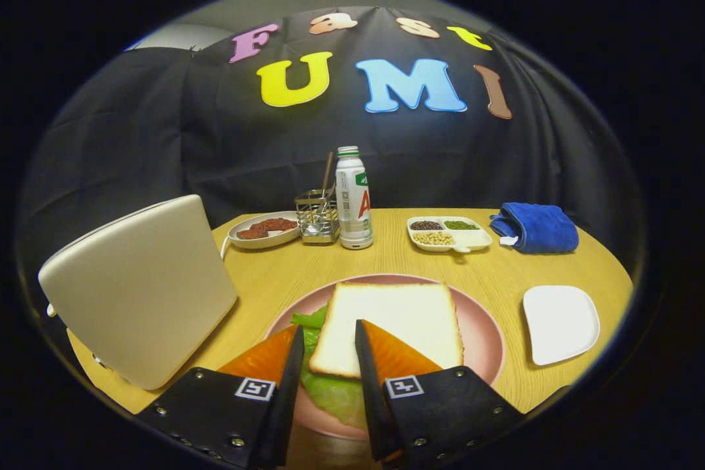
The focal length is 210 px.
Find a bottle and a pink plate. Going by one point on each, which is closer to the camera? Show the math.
Bottle: pixel (354, 199), depth ≈ 34.2 cm
Pink plate: pixel (485, 339), depth ≈ 13.6 cm
Depths: 13.6 < 34.2
Answer: pink plate
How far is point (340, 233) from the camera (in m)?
0.393
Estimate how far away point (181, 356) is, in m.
0.146
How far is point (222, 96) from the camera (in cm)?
63.3
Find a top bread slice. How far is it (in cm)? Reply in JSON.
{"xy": [394, 323], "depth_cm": 15.3}
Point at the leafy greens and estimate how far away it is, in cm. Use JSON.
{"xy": [332, 391], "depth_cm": 11.0}
